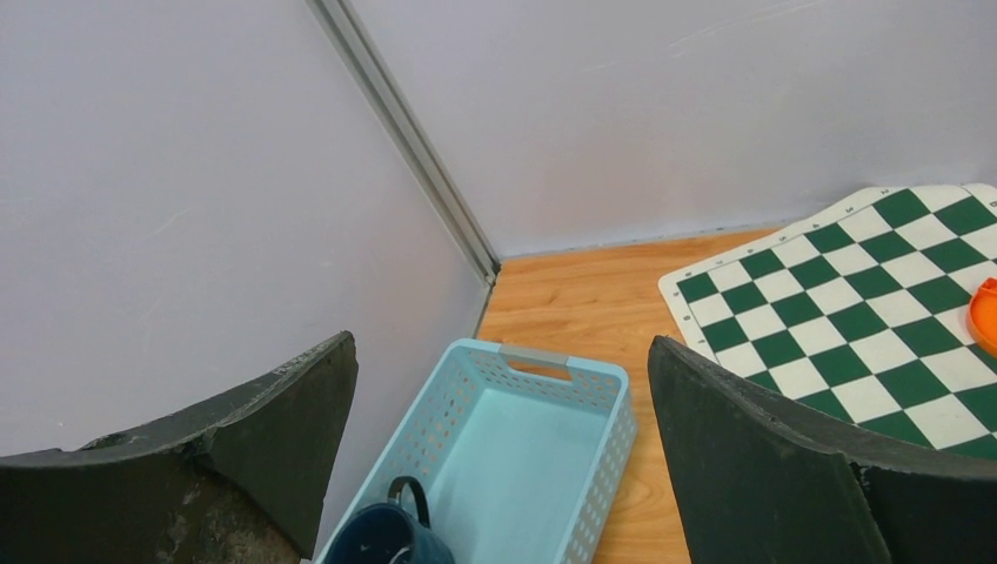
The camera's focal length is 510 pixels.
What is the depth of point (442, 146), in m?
0.66
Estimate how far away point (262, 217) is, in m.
0.46
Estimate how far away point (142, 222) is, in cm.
37.2
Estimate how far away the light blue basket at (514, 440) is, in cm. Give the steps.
True span ≈ 21.6 cm
Opposite edges: (400, 424), (616, 487)
Span in the image = √((616 - 400)² + (487 - 424)²) = 225 px
Depth = focal length × true span / span in the image = 510 × 21.6 / 225 = 49.0 cm
